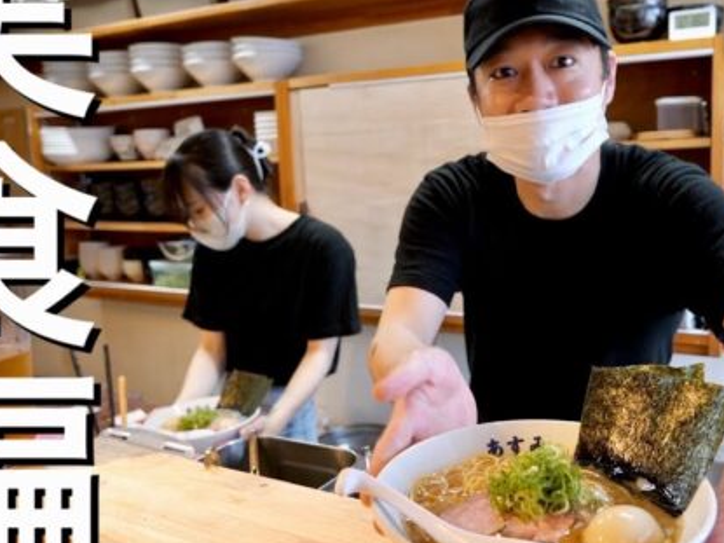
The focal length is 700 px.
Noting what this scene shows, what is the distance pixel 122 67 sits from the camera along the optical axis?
3.66 meters

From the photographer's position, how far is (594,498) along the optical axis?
74 cm

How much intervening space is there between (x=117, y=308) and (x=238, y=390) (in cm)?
241

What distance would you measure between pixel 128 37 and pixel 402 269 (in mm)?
2865

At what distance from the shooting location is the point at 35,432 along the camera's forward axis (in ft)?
4.22

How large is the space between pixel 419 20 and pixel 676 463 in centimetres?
246

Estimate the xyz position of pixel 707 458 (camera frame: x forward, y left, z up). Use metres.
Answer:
(0.71, -0.37, -0.20)

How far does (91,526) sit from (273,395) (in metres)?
1.32

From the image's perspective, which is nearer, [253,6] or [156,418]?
[156,418]

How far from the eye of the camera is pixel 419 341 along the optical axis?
1259 millimetres

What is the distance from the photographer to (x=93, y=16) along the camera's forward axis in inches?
147

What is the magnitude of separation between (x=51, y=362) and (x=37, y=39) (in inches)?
145

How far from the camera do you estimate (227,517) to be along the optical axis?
1.12 m

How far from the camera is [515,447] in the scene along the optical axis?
33.2 inches

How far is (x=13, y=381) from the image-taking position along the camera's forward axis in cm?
134

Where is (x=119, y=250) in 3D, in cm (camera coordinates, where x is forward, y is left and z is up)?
(404, 131, 12)

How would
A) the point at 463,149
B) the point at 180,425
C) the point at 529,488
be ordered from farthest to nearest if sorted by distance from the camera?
1. the point at 463,149
2. the point at 180,425
3. the point at 529,488

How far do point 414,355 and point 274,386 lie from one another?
5.11ft

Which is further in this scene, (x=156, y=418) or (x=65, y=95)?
(x=156, y=418)

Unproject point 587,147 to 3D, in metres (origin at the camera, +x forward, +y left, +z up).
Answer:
(1.26, -0.42, 0.23)

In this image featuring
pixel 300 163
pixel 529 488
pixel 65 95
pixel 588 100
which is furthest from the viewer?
pixel 300 163

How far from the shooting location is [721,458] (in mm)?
1952

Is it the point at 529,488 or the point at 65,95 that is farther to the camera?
the point at 65,95
